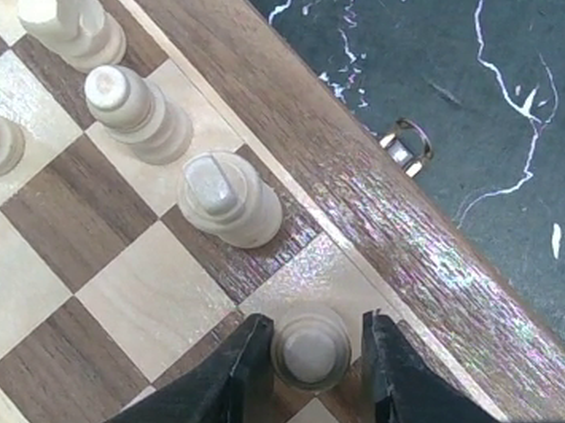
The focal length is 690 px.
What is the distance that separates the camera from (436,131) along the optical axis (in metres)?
0.20

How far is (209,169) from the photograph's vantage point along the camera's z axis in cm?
12.8

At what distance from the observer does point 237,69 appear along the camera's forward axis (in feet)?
0.61

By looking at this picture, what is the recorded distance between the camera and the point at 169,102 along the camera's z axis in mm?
175

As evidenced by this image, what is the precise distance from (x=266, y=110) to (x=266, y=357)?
0.215 feet

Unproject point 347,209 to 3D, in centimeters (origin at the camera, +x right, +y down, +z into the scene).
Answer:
(1.7, -0.1, 17.9)

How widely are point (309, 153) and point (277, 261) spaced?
2.9cm

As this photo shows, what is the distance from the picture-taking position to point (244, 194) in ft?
0.44

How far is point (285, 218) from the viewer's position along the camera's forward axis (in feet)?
0.59

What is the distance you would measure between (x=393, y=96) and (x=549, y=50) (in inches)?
1.93

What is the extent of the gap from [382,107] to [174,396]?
13.0 centimetres

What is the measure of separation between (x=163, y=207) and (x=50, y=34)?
4.9 cm

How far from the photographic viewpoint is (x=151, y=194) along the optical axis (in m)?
0.18

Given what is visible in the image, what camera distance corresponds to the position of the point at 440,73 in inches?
8.09

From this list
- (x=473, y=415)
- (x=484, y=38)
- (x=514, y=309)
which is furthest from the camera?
(x=484, y=38)

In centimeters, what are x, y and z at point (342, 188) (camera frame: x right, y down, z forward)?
(1.6, -0.6, 18.0)

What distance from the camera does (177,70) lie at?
187 mm

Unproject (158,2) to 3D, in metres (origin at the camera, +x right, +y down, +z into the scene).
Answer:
(-0.032, -0.055, 0.190)

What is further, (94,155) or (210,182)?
(94,155)

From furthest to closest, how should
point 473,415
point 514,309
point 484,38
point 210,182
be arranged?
point 484,38
point 514,309
point 210,182
point 473,415

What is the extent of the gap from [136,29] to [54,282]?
0.229 ft

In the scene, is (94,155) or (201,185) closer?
(201,185)

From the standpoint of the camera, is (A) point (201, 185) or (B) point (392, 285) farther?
(B) point (392, 285)
